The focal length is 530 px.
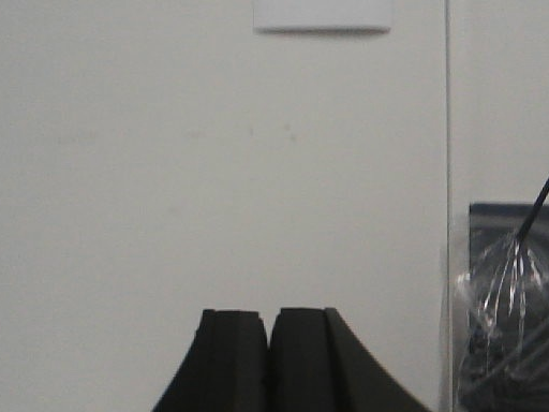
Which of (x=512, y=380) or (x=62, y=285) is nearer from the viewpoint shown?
(x=512, y=380)

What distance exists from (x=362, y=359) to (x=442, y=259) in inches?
28.57

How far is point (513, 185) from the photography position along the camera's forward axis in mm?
787

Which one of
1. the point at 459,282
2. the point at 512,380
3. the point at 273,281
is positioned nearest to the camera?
the point at 512,380

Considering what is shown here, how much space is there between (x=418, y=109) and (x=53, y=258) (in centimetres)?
58.9

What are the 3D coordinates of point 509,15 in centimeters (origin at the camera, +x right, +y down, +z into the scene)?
(35.3, -28.7, 81.3)

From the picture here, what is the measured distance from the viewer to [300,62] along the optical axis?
2.664 feet

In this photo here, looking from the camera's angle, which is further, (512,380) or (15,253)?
(15,253)

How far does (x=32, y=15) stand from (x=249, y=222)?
46.8 centimetres

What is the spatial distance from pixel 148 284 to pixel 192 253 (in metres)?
0.079

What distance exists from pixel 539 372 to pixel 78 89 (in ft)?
2.463

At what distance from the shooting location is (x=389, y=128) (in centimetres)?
80.0

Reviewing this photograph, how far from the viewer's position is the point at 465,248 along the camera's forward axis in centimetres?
75.8

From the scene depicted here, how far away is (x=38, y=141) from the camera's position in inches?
31.88

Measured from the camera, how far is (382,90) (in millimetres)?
806

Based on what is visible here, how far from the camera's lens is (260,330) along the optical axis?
0.334 feet

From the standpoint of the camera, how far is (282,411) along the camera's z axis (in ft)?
0.272

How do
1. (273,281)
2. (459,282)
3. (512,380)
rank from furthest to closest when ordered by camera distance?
(273,281)
(459,282)
(512,380)

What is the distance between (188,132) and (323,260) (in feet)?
0.919

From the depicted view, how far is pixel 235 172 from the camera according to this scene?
80.0 cm

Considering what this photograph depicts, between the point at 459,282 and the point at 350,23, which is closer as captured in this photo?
the point at 459,282

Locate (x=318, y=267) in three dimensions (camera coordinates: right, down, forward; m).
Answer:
(0.065, 0.091, 0.782)

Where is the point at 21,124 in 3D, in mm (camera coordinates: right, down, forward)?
(-386, -124, 813)
